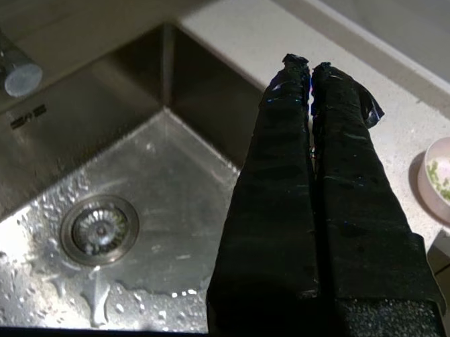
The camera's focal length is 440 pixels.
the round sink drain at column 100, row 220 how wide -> around 11.6 centimeters
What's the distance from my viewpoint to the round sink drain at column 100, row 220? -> around 69.7 centimeters
